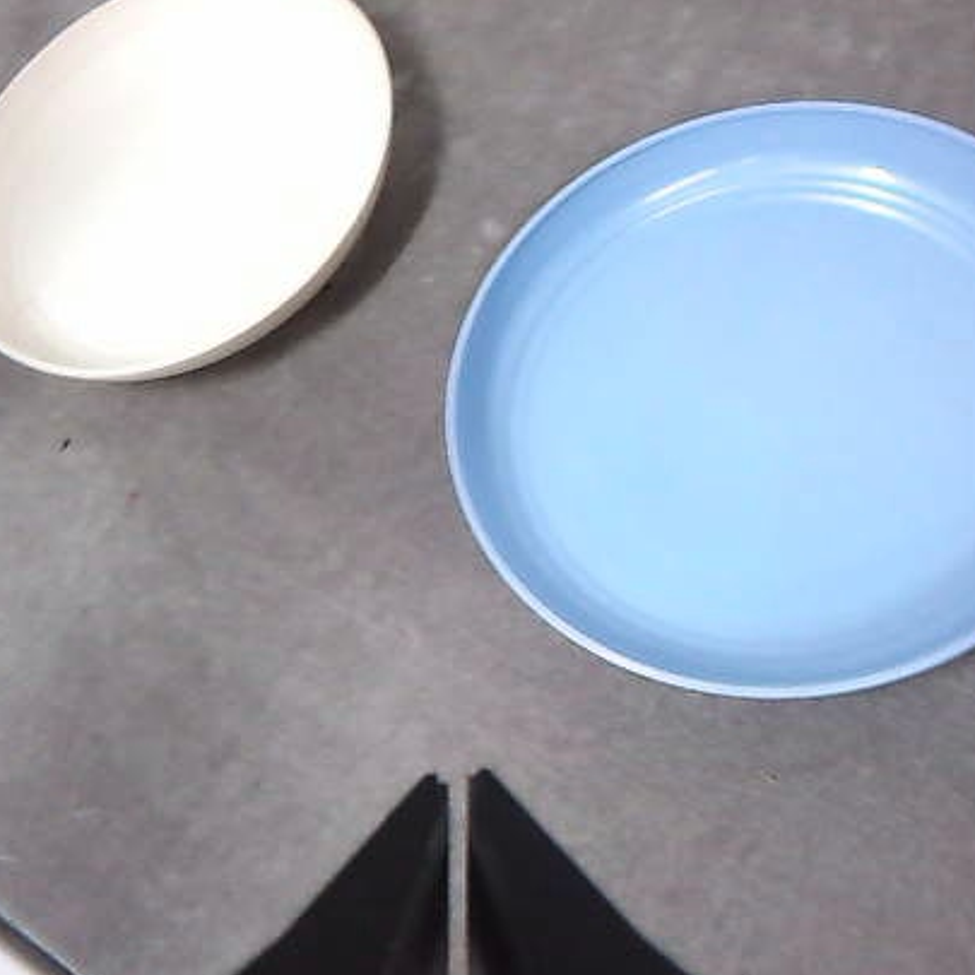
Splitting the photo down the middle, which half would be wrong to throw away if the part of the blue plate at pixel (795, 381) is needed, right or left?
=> right
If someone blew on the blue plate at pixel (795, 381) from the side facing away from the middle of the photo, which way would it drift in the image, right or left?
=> left
